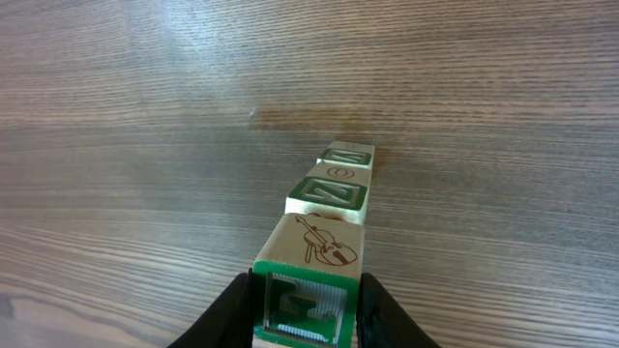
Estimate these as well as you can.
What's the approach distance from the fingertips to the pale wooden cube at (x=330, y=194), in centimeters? 4.5
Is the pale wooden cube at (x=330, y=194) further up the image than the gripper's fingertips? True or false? true
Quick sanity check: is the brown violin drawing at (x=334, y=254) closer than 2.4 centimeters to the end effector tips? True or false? true
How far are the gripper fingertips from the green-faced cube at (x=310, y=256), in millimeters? 11
